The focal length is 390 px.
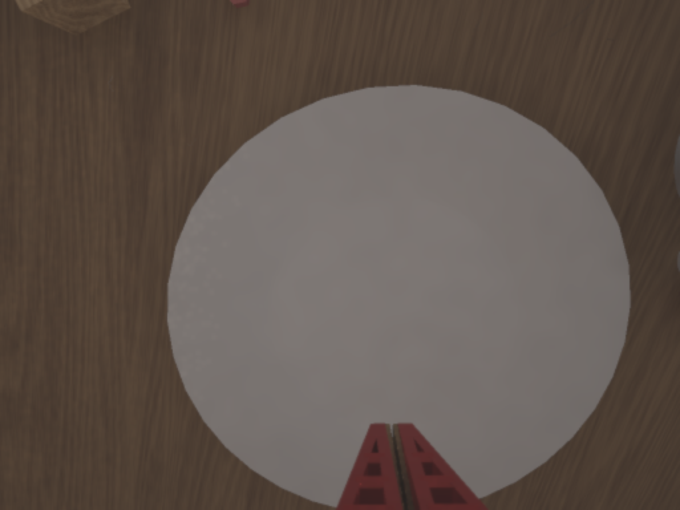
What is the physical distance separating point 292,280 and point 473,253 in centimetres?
9.3

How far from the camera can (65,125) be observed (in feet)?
0.617

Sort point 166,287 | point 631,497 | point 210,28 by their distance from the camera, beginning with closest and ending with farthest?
point 210,28 < point 166,287 < point 631,497

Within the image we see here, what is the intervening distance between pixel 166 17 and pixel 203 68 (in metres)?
0.026

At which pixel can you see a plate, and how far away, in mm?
[399,290], 202 mm

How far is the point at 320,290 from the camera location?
0.665ft

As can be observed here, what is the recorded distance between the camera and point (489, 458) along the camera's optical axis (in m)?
0.217

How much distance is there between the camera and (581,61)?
0.177 m

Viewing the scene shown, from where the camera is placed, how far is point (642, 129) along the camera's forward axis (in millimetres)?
184

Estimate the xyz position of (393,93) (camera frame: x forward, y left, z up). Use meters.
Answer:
(0.167, -0.023, 0.069)

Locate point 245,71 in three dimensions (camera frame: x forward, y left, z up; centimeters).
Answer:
(18.1, 4.4, 8.5)

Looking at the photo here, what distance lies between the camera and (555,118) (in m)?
0.183

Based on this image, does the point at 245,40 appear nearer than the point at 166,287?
Yes

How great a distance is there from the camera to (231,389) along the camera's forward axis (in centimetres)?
20.9

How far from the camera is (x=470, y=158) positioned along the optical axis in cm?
17.8

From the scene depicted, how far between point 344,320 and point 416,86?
0.387 ft

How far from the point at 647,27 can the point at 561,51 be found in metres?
0.038
